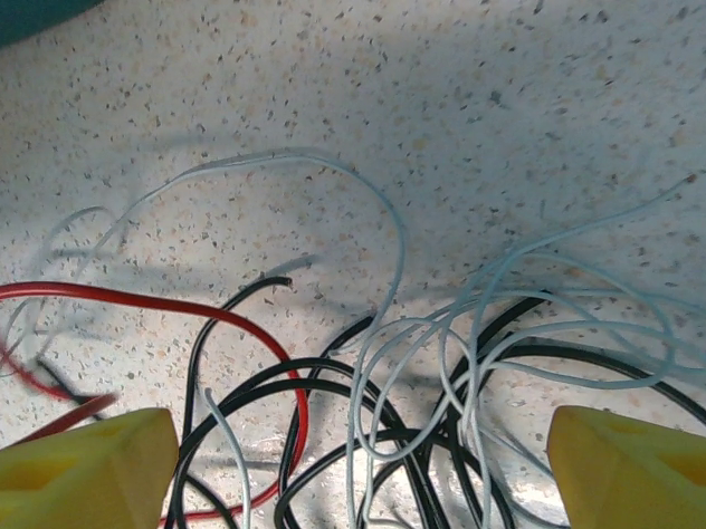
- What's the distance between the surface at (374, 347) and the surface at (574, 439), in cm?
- 7.7 cm
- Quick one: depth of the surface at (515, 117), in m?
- 0.133 m
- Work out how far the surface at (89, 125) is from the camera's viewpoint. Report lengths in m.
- 0.191 m
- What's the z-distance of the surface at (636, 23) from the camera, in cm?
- 12.1 cm
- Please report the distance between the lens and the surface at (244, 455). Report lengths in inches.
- 6.7 in
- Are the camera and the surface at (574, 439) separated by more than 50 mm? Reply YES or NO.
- YES
